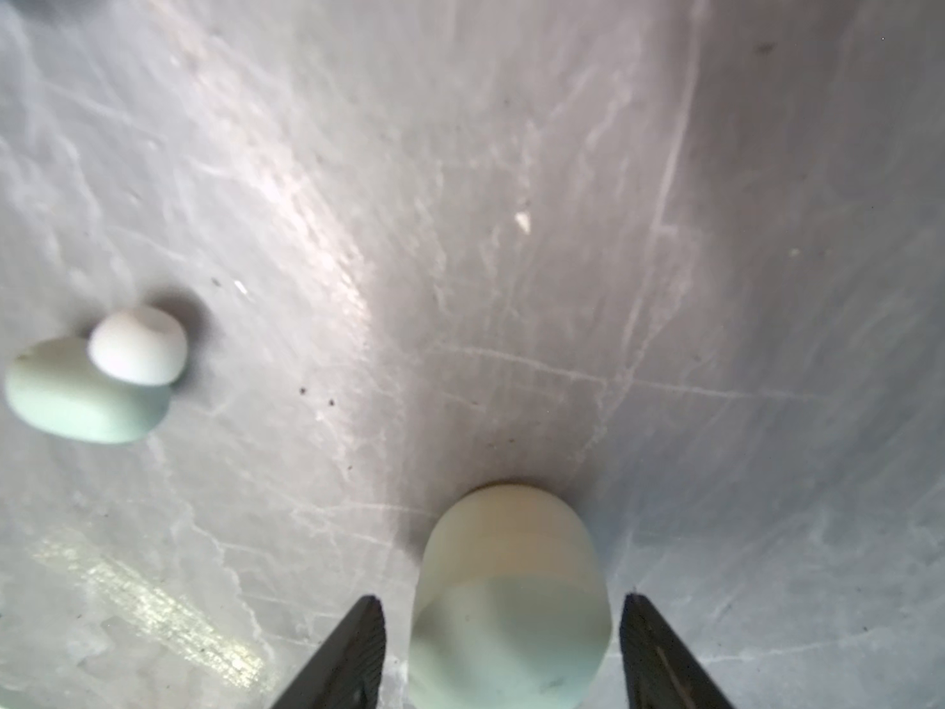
the pale green earbud @ column 94, row 382 distance (gripper tips): 8 cm
the pale green rounded case @ column 507, row 619 fingertip range: 2 cm
